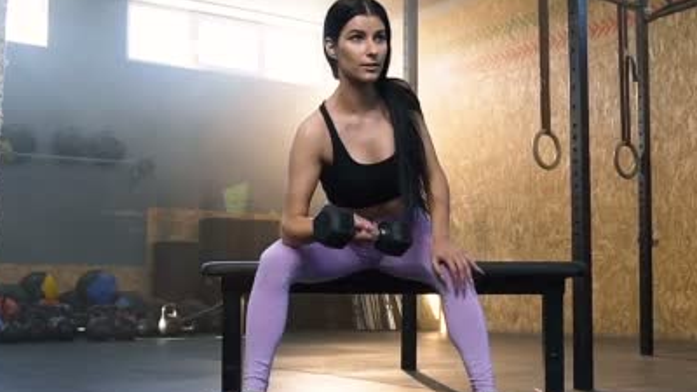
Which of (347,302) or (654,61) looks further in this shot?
(347,302)

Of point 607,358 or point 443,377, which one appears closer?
point 443,377

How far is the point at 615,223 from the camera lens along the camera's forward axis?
583 centimetres

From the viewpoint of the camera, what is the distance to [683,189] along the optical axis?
535 centimetres

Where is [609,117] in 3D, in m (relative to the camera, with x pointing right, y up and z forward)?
(1.72, 0.52, 5.88)

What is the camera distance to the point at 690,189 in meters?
5.31

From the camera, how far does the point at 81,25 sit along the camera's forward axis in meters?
7.43

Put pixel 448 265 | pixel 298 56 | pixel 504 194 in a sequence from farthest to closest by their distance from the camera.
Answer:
pixel 298 56, pixel 504 194, pixel 448 265

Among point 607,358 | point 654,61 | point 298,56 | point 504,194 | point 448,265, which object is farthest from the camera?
point 298,56

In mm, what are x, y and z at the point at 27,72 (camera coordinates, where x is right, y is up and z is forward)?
(-2539, 976, 7156)

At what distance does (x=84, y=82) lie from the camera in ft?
24.2

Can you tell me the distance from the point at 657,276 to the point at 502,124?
1.81 metres

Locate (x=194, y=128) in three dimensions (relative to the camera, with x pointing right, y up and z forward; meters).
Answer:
(-1.35, 0.59, 7.90)

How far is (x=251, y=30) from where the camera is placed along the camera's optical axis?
8.35 meters

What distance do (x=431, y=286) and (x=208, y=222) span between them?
5.38 m

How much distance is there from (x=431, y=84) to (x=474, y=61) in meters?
0.60

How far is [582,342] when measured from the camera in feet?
9.14

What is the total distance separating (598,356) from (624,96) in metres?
1.22

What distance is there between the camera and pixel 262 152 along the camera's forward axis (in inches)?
323

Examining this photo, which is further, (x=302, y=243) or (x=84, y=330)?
(x=84, y=330)

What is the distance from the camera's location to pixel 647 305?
4137 millimetres

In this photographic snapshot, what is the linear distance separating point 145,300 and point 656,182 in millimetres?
3707

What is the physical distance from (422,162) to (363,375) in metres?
1.64
